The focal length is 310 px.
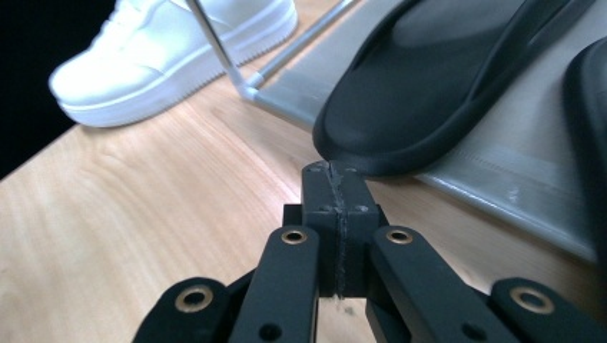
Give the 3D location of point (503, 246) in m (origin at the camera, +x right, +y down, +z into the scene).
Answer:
(0.100, 0.038, 0.154)

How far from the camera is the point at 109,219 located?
10.06 inches

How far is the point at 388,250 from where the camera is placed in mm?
64

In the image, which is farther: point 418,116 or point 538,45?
point 538,45

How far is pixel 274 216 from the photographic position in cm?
20.6

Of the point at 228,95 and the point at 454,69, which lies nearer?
the point at 454,69

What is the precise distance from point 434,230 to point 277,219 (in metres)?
0.095

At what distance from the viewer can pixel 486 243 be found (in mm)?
157

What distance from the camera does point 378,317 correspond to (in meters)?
0.068

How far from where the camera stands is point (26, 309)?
226 mm

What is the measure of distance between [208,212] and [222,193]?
17 mm

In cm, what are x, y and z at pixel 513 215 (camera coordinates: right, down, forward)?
(10.6, 2.2, 15.6)

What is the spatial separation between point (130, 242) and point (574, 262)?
0.270 m

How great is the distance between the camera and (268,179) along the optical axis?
0.747 ft

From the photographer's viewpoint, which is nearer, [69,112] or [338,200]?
[338,200]

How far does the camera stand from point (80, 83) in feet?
1.005

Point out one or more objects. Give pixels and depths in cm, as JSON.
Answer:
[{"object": "black sandal", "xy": [458, 79], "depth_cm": 17.8}]

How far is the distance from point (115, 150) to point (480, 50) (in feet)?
1.074
